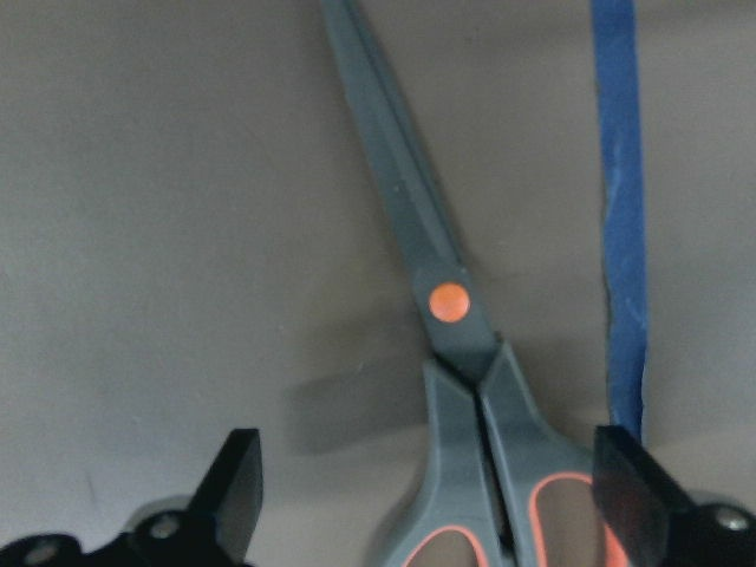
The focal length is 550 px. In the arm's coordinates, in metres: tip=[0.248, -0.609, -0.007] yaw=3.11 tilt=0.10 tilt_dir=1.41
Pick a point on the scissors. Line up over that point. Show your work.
Scissors: at (487, 422)
Going straight down, the gripper lands at: (423, 481)
Offset right in the image ≈ 0.016 m
Offset up in the image ≈ 0.025 m
Image right, in the arm's axes = (cos(yaw), sin(yaw)) = (cos(3.11), sin(3.11)) = (-1.000, 0.032)
Image up, in the arm's axes = (-sin(yaw), cos(yaw)) = (-0.032, -1.000)
Move = offset right × image right + offset up × image up = 0.016 × (-1.000, 0.032) + 0.025 × (-0.032, -1.000) = (-0.017, -0.024) m
Goal = tip + move = (0.248, -0.609) + (-0.017, -0.024) = (0.231, -0.633) m
Distance to move = √((-0.017)² + (-0.024)²) = 0.029 m
Lined up before the move (within 0.02 m)? 0.029 ≥ 0.02, so no
